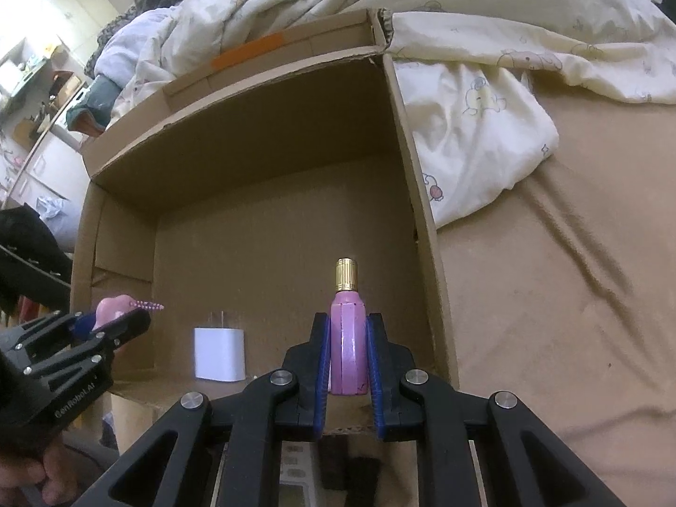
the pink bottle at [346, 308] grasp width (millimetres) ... 14
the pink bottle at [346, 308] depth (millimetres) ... 119
